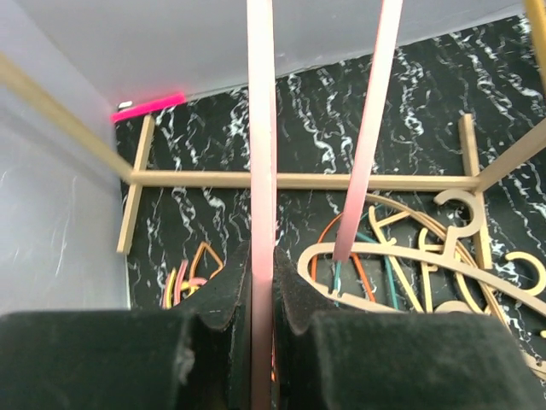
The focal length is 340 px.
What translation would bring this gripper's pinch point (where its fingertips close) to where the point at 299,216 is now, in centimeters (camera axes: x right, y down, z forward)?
(5.9, -0.3, 43.1)

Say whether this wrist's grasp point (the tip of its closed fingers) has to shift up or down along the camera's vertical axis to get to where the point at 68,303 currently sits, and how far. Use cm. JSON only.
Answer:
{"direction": "down", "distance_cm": 11.4}

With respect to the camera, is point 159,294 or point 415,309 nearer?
point 415,309

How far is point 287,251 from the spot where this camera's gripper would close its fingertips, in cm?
42.0

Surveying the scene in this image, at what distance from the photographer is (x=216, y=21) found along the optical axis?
0.566m

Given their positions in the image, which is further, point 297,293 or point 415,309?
point 415,309

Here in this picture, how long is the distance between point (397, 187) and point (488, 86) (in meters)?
0.287

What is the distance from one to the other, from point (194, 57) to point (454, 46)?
1.671 feet

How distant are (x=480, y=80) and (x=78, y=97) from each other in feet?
2.429

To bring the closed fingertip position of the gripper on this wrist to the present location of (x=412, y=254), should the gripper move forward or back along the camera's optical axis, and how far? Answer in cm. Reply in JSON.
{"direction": "forward", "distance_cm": 35.3}

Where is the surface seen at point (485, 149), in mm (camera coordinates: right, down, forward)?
(385, -102, 581)

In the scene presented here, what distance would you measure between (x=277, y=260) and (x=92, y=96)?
26.08 inches

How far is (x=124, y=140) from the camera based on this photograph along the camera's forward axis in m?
0.673

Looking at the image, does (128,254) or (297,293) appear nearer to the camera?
(297,293)

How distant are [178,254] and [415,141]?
0.467 meters

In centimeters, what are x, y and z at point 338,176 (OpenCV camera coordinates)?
(11.7, -5.1, 55.0)

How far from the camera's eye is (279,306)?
0.260 ft

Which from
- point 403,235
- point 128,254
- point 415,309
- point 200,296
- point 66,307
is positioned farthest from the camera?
point 128,254

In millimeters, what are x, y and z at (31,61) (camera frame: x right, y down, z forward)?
(-345, -213, 485)

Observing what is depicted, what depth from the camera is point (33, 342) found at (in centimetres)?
3.2

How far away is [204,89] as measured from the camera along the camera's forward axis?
0.691 meters

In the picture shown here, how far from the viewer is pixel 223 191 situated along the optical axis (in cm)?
61.2

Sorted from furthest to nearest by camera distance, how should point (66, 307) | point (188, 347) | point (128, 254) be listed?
point (128, 254), point (66, 307), point (188, 347)

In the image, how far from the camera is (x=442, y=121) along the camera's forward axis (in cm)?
60.7

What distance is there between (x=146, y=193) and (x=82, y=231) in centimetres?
14.2

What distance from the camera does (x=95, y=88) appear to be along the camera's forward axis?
2.139 feet

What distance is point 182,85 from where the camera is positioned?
685mm
